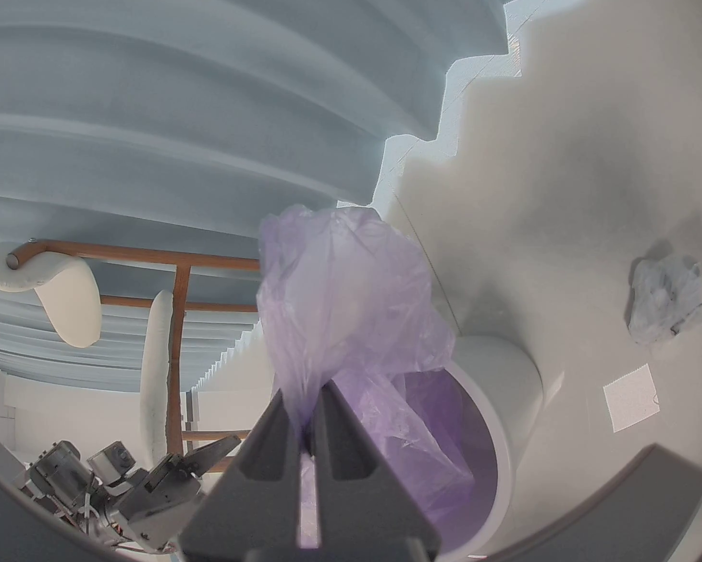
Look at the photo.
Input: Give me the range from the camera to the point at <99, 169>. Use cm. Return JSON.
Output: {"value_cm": 28.6}
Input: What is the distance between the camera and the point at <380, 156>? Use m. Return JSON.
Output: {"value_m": 0.523}
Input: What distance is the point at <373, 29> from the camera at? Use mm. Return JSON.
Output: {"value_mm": 277}
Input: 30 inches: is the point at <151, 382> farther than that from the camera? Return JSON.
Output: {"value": false}
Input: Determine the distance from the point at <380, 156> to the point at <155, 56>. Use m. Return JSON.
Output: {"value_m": 0.471}
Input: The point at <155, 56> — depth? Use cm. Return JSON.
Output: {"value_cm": 20.1}
